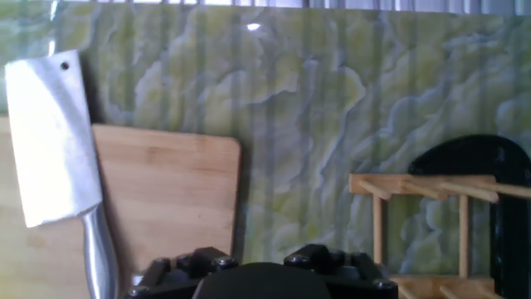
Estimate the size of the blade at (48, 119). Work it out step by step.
Physical size ≈ 17.7 cm
Endpoints: (38, 58), (65, 217)
Size in pixels = sqrt((65 - 38)^2 + (217 - 58)^2) = 161 px
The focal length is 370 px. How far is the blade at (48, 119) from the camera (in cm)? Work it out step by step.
Depth = focal length * physical size / size in pixels = 370 * 17.7 / 161 = 40.7 cm
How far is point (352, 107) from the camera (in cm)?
42.5
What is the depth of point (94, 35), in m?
0.42
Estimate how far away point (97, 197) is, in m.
0.41
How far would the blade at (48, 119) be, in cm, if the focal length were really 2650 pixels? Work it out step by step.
Depth = focal length * physical size / size in pixels = 2650 * 17.7 / 161 = 291.3 cm
